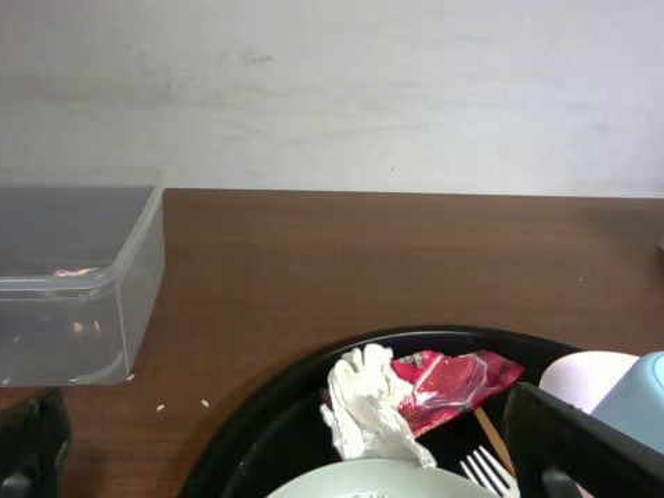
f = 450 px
The tissue seen at column 370, row 401 appears at a camera distance of twenty-eight centimetres.
Looking through the camera, point column 325, row 103 is about fifty-five centimetres away.
In camera coordinates, point column 17, row 197 has a depth of thirty-nine centimetres.
The z-distance from the camera to point column 581, row 108 is fifty-seven centimetres.
